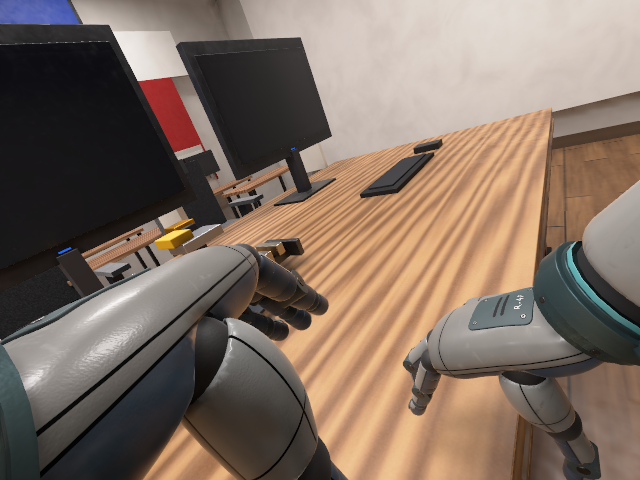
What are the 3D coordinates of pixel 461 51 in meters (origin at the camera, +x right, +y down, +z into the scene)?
(1.380, -1.839, 2.973)

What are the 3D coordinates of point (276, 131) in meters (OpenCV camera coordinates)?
(-0.199, -0.496, 1.394)

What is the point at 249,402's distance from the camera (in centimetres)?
7.4

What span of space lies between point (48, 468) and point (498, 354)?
20.1 centimetres

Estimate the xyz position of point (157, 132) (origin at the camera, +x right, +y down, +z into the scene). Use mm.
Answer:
(-551, -364, 1033)

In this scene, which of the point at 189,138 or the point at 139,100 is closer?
the point at 139,100

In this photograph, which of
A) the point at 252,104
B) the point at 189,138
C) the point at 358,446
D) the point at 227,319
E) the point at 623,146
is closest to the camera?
the point at 227,319

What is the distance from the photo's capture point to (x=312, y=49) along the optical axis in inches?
148.53

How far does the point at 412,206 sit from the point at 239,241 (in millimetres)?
655

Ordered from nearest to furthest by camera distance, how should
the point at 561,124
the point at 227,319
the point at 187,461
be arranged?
1. the point at 227,319
2. the point at 187,461
3. the point at 561,124

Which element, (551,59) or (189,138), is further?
(189,138)

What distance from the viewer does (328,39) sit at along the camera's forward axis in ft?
11.840

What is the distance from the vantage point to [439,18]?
2.942 meters

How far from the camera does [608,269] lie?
0.427 ft

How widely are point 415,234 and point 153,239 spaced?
203.9 centimetres

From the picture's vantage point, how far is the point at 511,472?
255 mm

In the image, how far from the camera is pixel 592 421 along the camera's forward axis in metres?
0.910

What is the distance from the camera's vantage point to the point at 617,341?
13.3cm

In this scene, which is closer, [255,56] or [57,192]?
[57,192]

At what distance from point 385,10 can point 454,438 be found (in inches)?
152.80

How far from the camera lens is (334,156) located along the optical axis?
4.350 m

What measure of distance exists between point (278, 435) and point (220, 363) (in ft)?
0.078

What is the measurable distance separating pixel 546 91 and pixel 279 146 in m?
2.789
